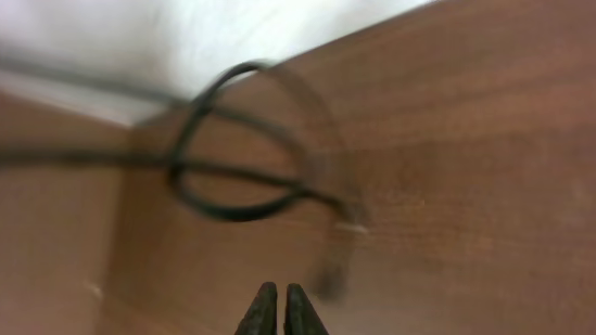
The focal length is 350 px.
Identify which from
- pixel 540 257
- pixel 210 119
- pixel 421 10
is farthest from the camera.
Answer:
pixel 210 119

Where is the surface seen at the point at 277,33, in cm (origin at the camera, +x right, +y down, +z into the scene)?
(-2.7, -17.4, 45.6)

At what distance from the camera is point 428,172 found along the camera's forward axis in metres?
0.332

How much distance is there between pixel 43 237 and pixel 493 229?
85.4 centimetres

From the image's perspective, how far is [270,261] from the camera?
435mm

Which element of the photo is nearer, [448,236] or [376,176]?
[448,236]

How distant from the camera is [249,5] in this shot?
0.406 m

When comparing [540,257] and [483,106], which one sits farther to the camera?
[483,106]

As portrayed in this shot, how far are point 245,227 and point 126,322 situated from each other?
0.359 m

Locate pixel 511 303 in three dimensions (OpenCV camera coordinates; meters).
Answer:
(0.158, 0.101, 0.265)

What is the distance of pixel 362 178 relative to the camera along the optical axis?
37.7 centimetres

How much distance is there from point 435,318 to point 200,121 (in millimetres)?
491

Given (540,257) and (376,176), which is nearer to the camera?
(540,257)

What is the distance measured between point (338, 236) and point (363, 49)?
8.63 inches

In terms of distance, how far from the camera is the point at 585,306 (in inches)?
9.42

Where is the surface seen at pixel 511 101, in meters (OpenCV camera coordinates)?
(0.177, -0.055, 0.299)

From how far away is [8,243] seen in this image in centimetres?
69.9

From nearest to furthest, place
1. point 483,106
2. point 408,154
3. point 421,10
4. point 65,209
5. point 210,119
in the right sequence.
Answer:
point 483,106 → point 408,154 → point 421,10 → point 210,119 → point 65,209

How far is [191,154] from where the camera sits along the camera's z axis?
62.2 cm

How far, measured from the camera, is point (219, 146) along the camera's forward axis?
22.41 inches

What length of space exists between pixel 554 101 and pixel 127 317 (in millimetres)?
710

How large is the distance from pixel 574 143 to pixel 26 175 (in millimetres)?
921

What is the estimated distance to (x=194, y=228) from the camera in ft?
1.843
